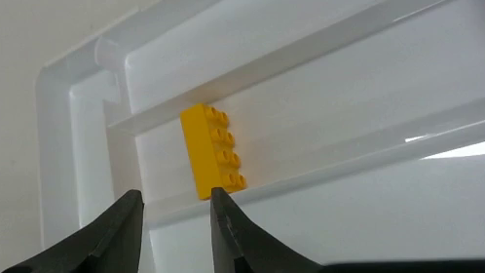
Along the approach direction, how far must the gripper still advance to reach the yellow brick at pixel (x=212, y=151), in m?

0.078 m

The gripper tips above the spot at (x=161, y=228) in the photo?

Yes

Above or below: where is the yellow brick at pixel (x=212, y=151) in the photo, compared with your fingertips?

Above

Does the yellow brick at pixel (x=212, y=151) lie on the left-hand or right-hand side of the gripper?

Right

